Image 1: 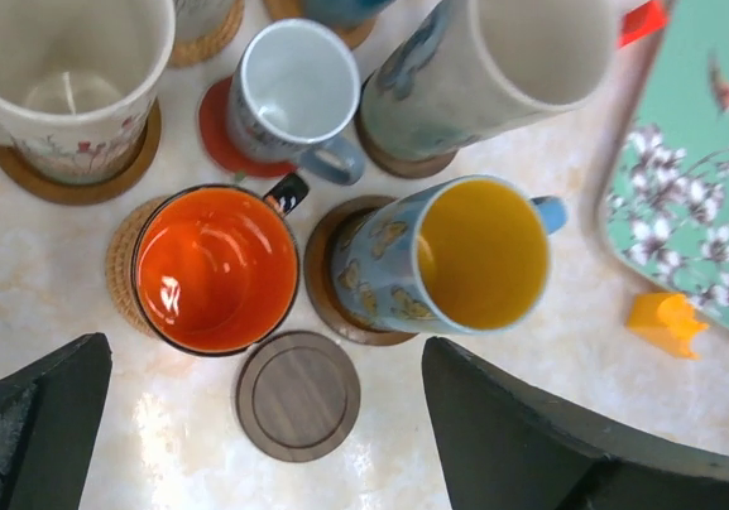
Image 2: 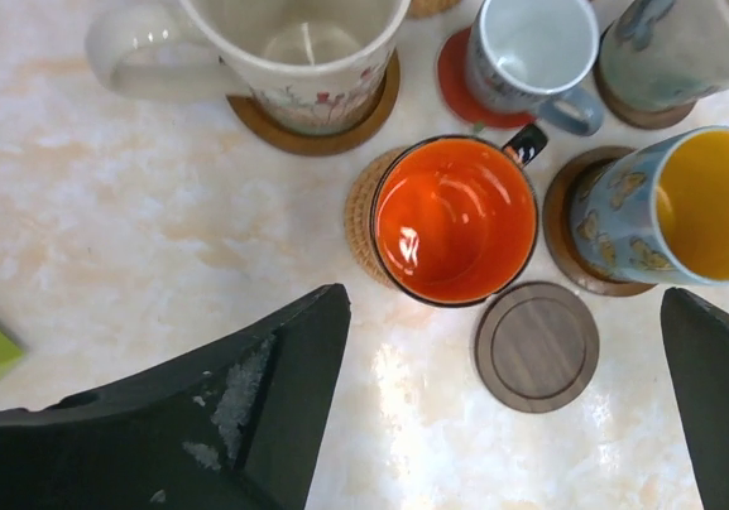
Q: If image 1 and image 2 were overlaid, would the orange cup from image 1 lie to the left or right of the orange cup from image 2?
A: left
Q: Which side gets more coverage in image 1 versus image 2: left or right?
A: right
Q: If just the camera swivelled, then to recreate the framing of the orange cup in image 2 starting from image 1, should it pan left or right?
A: left
